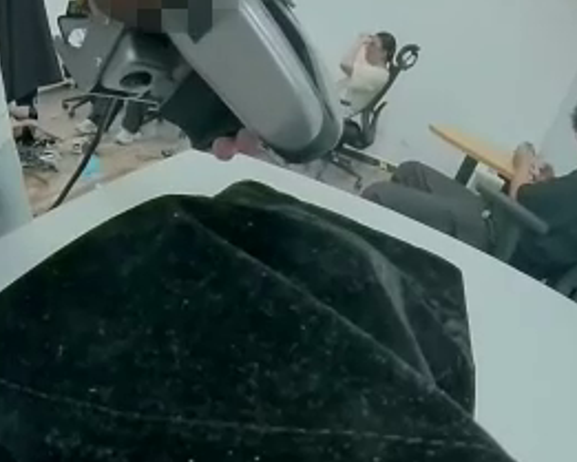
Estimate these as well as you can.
Straight-line distance, the point at (326, 21) to the point at (571, 319)?
Options: 6335 mm | 21277 mm | 11610 mm | 3456 mm
3456 mm
In this picture, how far from the camera is the point at (359, 180)?
Options: 655 mm | 2587 mm | 1636 mm | 1035 mm
2587 mm
Measured from the camera, is the point at (445, 266) farther than the point at (564, 224)?
Options: Yes | No
No
Is the point at (551, 184) less than 1400 mm from the camera?
Options: Yes | No
Yes
Given 4400 mm, is the point at (326, 21) nearer the camera than that?
Options: No | Yes
Yes
Estimate the camera's range to the point at (332, 40).
Options: 3118 mm | 6479 mm
3118 mm
For this image, is the point at (571, 319) less than 200 mm away from the camera?
Options: No | Yes
No
